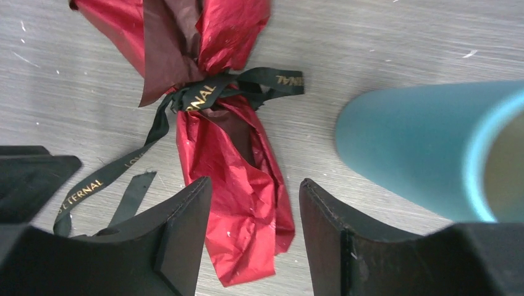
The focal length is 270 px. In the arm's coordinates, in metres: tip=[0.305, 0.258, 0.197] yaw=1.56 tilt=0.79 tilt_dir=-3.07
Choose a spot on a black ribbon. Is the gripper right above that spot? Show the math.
Black ribbon: pixel (195, 98)
Spot straight below the gripper: (266, 157)
Offset right in the image ≈ -0.060 m
Offset up in the image ≈ 0.057 m
Image right, in the arm's axes = (cos(yaw), sin(yaw)) = (cos(1.56), sin(1.56)) = (0.011, 1.000)
Image up, in the arm's axes = (-sin(yaw), cos(yaw)) = (-1.000, 0.011)
Move = offset right * image right + offset up * image up = -0.060 * (0.011, 1.000) + 0.057 * (-1.000, 0.011) = (-0.058, -0.059) m
New position = tip + move = (0.305, 0.258) + (-0.058, -0.059) = (0.247, 0.199) m
Length of the move = sqrt((-0.058)^2 + (-0.059)^2) = 0.083 m
Lined up (within 0.02 m)? 0.083 >= 0.02, so no
